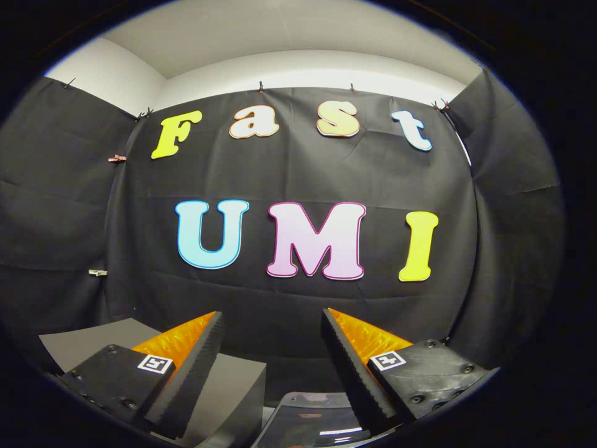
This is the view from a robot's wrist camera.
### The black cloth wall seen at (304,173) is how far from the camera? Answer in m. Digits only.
0.678

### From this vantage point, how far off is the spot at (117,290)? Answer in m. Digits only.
0.630

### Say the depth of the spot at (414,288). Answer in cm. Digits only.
58.2

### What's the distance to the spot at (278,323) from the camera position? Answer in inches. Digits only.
23.2

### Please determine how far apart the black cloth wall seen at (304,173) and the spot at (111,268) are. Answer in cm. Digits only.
105.6

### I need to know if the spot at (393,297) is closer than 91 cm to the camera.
yes

